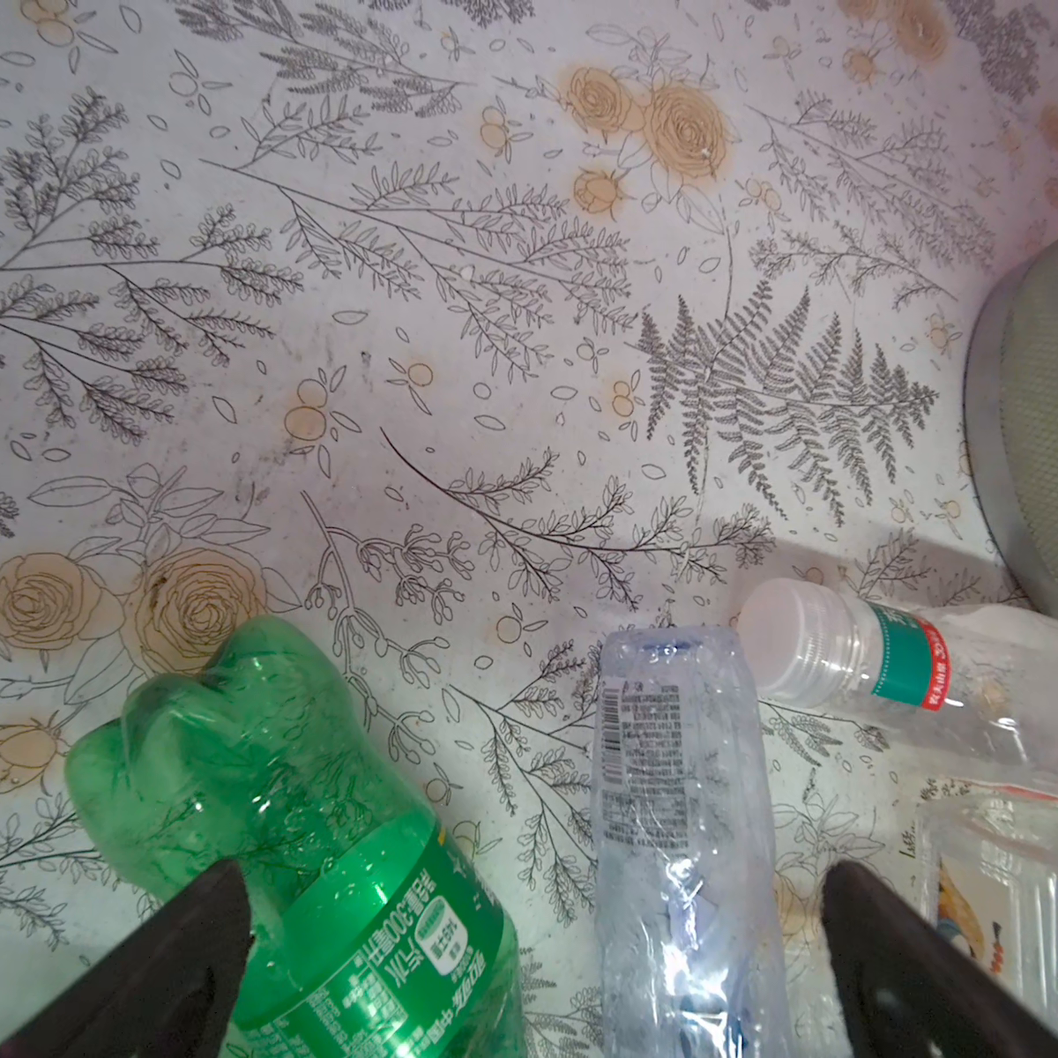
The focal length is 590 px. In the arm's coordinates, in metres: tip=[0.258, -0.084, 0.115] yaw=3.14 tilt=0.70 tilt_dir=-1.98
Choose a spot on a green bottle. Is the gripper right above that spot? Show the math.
Green bottle: pixel (285, 805)
Spot straight below the gripper: (444, 768)
Error right in the image ≈ -0.044 m
Error up in the image ≈ 0.002 m
Image right, in the arm's axes = (cos(yaw), sin(yaw)) = (cos(3.14), sin(3.14)) = (-1.000, 0.002)
Image up, in the arm's axes = (-sin(yaw), cos(yaw)) = (-0.002, -1.000)
Move = error right × image right + error up × image up = -0.044 × (-1.000, 0.002) + 0.002 × (-0.002, -1.000) = (0.044, -0.002) m
New position = tip + move = (0.258, -0.084) + (0.044, -0.002) = (0.302, -0.086) m
Distance to move = √(0.044² + (-0.002)²) = 0.044 m
Lined up (within 0.02 m)? 0.044 ≥ 0.02, so no
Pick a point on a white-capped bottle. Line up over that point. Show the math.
White-capped bottle: pixel (1002, 697)
Spot straight below the gripper: (444, 768)
Error right in the image ≈ 0.178 m
Error up in the image ≈ 0.019 m
Image right, in the arm's axes = (cos(yaw), sin(yaw)) = (cos(3.14), sin(3.14)) = (-1.000, 0.002)
Image up, in the arm's axes = (-sin(yaw), cos(yaw)) = (-0.002, -1.000)
Move = error right × image right + error up × image up = 0.178 × (-1.000, 0.002) + 0.019 × (-0.002, -1.000) = (-0.178, -0.019) m
New position = tip + move = (0.258, -0.084) + (-0.178, -0.019) = (0.080, -0.103) m
Distance to move = √((-0.178)² + (-0.019)²) = 0.179 m
Lined up to begin with (within 0.02 m)? 0.179 ≥ 0.02, so no
